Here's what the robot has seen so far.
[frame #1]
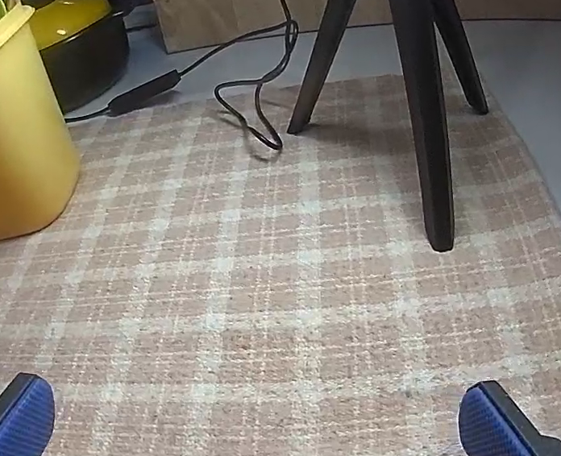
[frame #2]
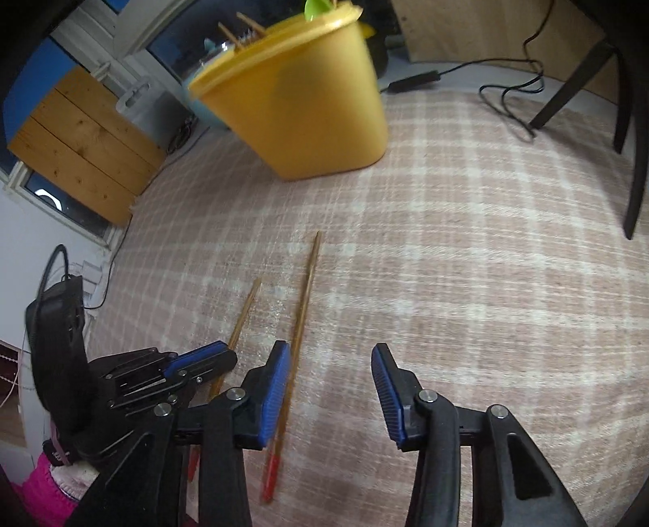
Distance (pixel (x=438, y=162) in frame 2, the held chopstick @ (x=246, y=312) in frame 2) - 8.3in.
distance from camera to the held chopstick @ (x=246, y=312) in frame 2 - 8.0in.
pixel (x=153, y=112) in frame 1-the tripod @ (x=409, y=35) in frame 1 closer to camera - The tripod @ (x=409, y=35) in frame 1.
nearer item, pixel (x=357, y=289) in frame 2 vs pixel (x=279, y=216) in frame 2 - Pixel (x=357, y=289) in frame 2.
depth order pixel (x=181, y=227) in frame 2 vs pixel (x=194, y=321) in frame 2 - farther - Pixel (x=181, y=227) in frame 2.
